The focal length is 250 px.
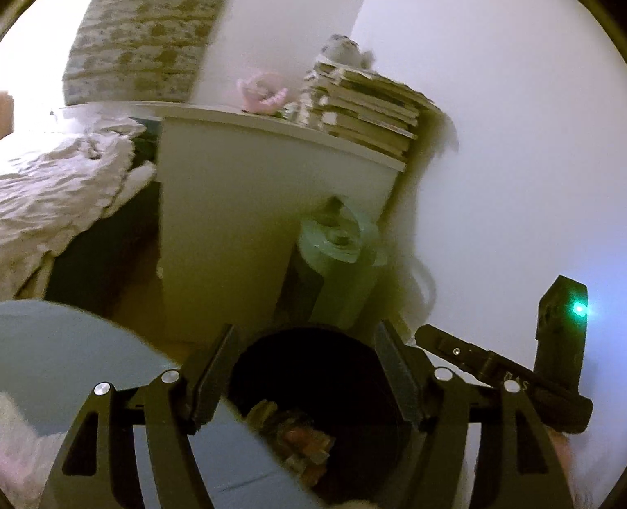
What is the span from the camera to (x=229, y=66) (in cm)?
123.4

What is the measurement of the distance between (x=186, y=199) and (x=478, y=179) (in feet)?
2.102

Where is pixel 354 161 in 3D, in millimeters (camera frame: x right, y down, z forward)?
(97, -222, 573)

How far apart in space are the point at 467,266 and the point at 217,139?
57.3 cm

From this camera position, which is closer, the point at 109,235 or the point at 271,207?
the point at 271,207

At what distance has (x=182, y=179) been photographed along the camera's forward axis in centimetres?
50.5

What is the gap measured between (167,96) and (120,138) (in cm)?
62.8

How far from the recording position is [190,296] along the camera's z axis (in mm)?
685

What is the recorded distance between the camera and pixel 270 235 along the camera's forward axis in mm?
631

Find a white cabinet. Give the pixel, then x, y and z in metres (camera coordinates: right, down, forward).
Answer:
(251, 215), at (-0.148, -0.095, 0.591)

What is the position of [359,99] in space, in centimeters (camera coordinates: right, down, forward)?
(10.8, -36.1, 50.1)

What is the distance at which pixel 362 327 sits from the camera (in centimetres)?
72.5

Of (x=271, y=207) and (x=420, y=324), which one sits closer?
(x=420, y=324)

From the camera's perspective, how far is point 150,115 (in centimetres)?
126.0

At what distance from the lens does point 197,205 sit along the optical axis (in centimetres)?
54.7

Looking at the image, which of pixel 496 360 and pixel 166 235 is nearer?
pixel 496 360

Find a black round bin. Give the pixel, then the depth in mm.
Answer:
(256, 383), 401 mm

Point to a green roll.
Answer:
[337, 255]

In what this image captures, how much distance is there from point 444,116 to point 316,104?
0.355 metres

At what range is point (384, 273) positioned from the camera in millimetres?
676
